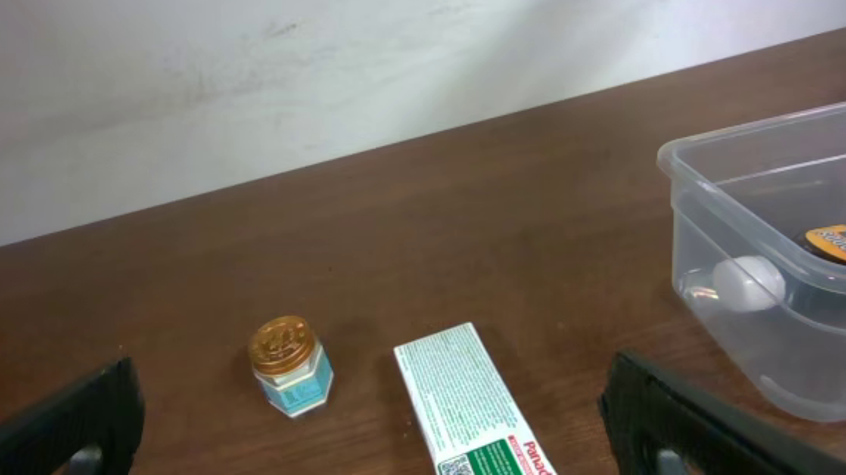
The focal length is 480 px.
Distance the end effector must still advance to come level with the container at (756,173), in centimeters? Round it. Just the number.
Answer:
19
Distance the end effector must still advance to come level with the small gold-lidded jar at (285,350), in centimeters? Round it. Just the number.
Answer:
14
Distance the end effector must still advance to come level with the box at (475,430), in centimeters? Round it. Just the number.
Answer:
9
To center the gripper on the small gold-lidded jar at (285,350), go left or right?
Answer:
left
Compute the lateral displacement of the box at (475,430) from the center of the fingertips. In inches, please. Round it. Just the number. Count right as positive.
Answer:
2
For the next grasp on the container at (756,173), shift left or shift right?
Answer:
right
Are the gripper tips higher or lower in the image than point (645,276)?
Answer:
lower
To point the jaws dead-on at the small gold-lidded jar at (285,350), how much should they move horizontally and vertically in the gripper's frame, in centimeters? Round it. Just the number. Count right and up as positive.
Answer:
-5, -12
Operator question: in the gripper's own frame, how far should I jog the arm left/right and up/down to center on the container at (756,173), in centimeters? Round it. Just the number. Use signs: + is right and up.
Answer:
22, -3
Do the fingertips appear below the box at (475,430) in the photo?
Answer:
no
